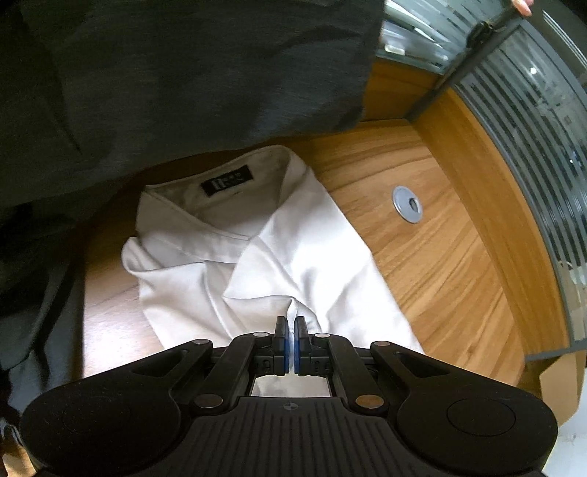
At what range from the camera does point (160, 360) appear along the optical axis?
7.4cm

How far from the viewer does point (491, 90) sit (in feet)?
1.021

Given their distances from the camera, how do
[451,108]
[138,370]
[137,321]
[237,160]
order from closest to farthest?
[138,370]
[137,321]
[237,160]
[451,108]

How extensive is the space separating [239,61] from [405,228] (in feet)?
1.030

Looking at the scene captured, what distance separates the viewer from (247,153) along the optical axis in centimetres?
28.0

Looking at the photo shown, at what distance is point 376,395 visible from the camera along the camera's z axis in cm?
6.0

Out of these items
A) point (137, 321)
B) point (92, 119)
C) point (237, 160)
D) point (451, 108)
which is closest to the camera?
point (92, 119)

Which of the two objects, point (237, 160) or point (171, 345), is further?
point (237, 160)

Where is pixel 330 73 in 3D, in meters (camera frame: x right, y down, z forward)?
(0.019, -0.095, 0.123)

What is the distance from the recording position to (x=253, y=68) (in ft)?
0.364

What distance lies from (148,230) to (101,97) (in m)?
0.141

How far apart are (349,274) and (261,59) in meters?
0.233

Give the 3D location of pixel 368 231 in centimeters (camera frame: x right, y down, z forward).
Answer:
(9.0, -2.5, 32.7)

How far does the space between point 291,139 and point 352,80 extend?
0.209m

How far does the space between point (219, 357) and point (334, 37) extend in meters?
0.154

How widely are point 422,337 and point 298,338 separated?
26.4cm

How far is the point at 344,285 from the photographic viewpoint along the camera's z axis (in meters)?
0.289

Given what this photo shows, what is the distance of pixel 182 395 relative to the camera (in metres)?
0.064

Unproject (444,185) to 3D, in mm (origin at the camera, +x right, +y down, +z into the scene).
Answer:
(277, -124, 445)

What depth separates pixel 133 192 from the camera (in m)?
0.230

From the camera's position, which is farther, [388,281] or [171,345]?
[388,281]

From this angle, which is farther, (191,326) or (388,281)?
(388,281)

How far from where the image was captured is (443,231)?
1.290 feet
